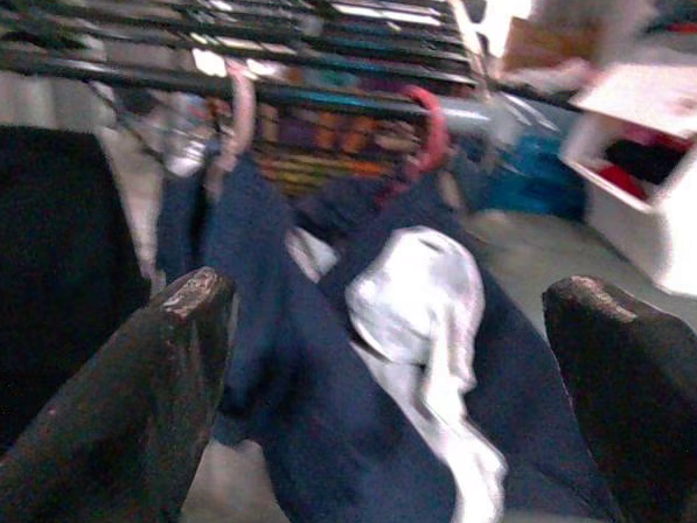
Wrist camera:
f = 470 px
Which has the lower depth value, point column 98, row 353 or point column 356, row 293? point column 98, row 353
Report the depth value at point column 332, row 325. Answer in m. 0.306
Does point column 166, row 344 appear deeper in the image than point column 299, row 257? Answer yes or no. no
